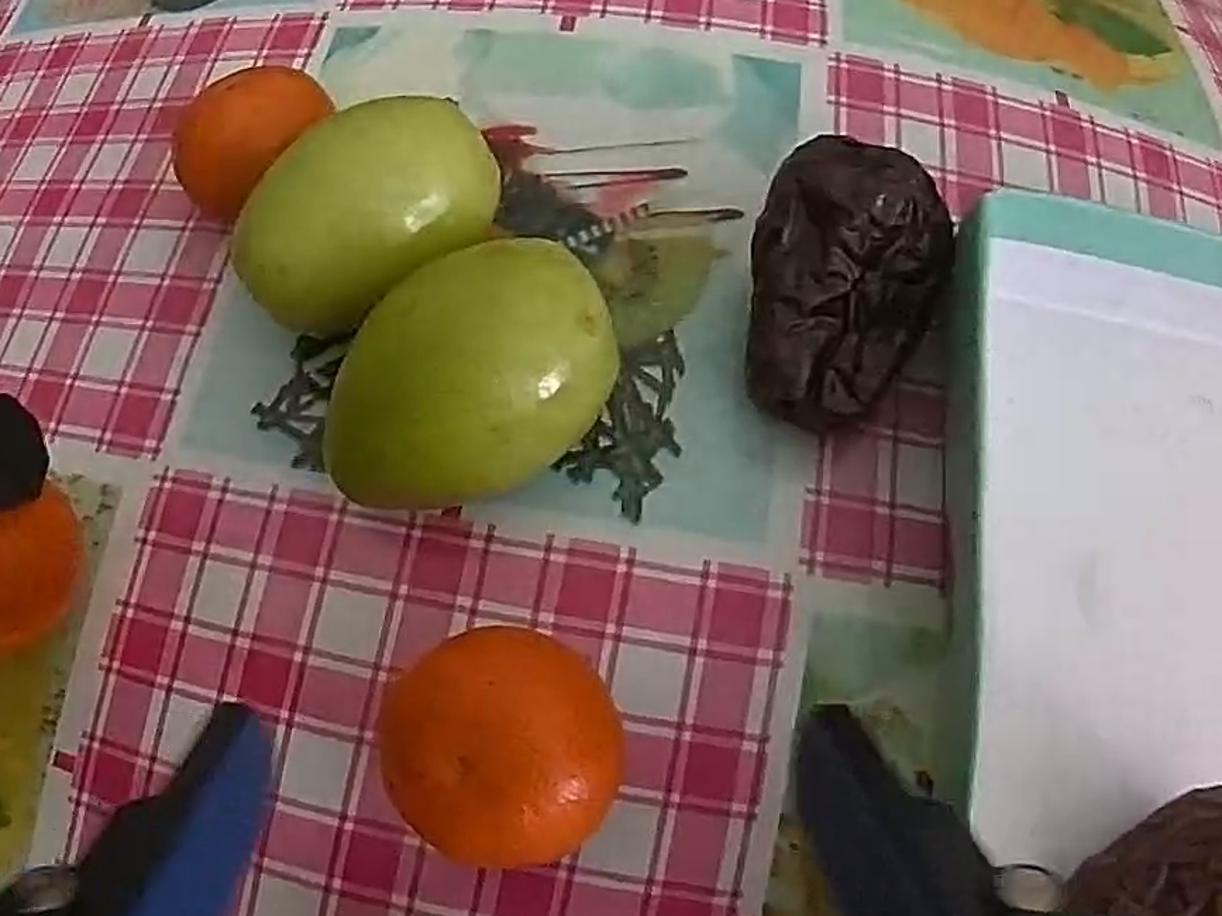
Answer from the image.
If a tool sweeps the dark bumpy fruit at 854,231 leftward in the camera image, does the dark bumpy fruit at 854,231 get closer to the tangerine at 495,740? yes
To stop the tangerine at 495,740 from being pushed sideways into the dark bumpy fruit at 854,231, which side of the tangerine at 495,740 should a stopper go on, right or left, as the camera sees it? right
